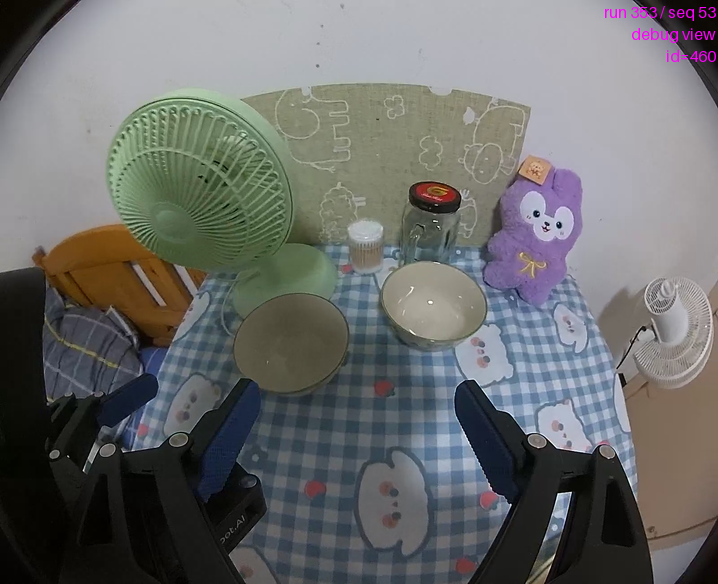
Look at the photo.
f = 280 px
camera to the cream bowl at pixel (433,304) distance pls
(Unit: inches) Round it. about 14 inches
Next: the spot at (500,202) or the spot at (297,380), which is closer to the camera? the spot at (297,380)
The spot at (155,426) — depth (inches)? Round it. about 11 inches
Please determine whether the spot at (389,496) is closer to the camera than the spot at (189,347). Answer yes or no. yes
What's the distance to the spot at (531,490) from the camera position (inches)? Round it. about 2 inches
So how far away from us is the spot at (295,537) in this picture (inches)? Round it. about 8 inches
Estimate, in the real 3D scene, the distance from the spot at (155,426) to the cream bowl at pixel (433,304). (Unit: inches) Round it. about 16 inches
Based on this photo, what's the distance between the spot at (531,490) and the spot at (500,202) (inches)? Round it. about 17 inches
